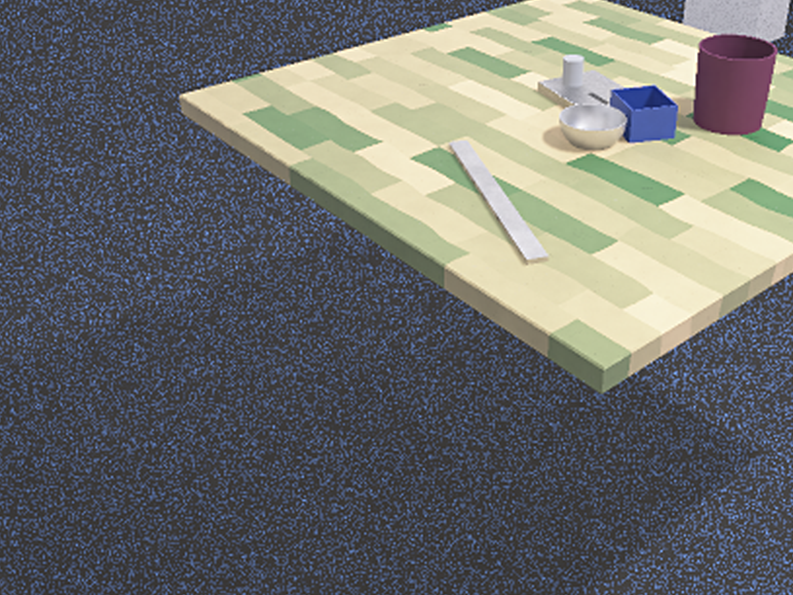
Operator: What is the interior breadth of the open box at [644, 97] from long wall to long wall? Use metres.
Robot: ~0.058m.
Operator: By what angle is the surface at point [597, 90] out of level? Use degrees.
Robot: ~1°.
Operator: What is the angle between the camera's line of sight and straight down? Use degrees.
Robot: ~55°.
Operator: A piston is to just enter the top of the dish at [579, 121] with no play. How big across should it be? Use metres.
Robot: ~0.082m.
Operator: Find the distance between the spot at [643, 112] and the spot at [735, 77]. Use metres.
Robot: ~0.121m.
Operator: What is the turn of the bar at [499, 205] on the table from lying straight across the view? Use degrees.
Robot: ~77°.
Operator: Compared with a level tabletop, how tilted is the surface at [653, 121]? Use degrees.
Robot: ~90°.
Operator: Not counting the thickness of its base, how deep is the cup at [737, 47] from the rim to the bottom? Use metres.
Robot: ~0.097m.
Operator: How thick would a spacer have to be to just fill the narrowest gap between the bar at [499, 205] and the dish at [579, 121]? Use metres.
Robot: ~0.114m.
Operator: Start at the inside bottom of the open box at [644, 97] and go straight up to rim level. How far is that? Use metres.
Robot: ~0.043m.
